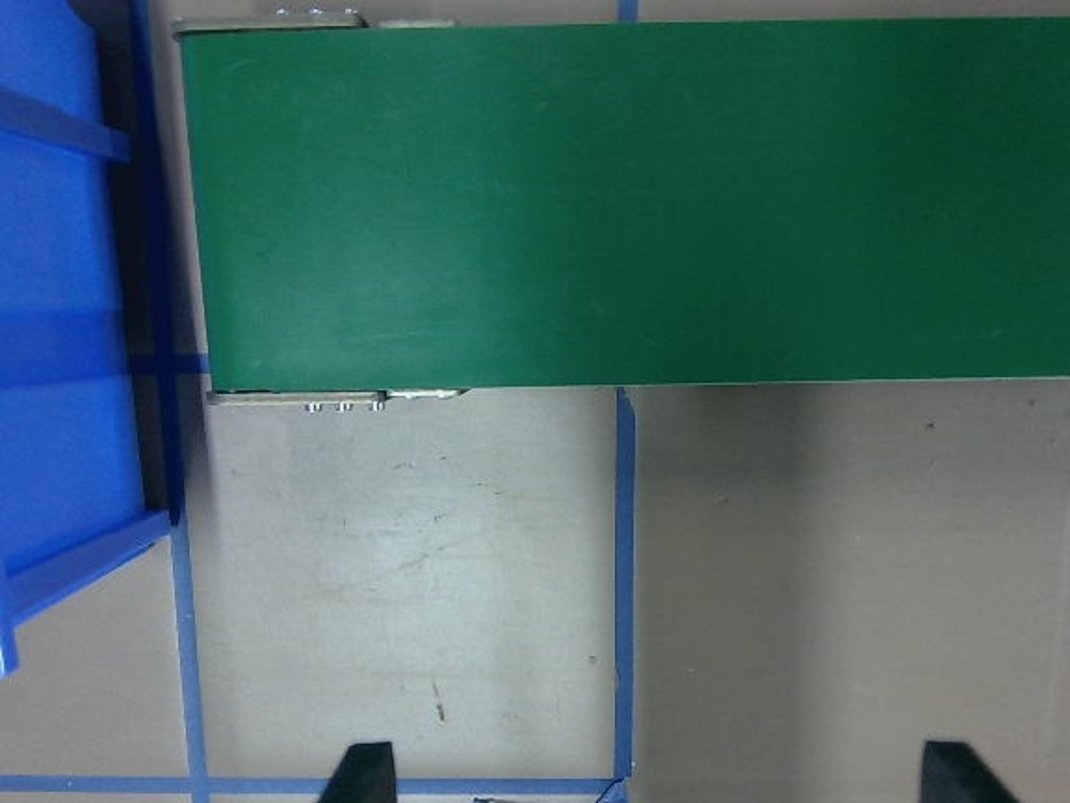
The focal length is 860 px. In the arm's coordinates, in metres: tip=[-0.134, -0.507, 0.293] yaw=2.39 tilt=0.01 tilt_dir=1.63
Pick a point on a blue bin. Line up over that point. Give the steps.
Blue bin: at (77, 519)
Where the gripper would land: (625, 492)
Error right in the image ~ -0.251 m
Error up in the image ~ 0.005 m (as if seen from straight overhead; perspective puts the point's pixel below the landing spot)
Image right, in the arm's axes = (cos(yaw), sin(yaw)) = (cos(2.39), sin(2.39)) = (-0.731, 0.683)
Image up, in the arm's axes = (-sin(yaw), cos(yaw)) = (-0.683, -0.731)
Move = error right * image right + error up * image up = -0.251 * (-0.731, 0.683) + 0.005 * (-0.683, -0.731) = (0.180, -0.175) m
Target = tip + move = (-0.134, -0.507) + (0.180, -0.175) = (0.046, -0.682) m
Distance to move = sqrt(0.180**2 + (-0.175)**2) = 0.251 m
Lined up already (within 0.02 m)? 0.251 >= 0.02, so no
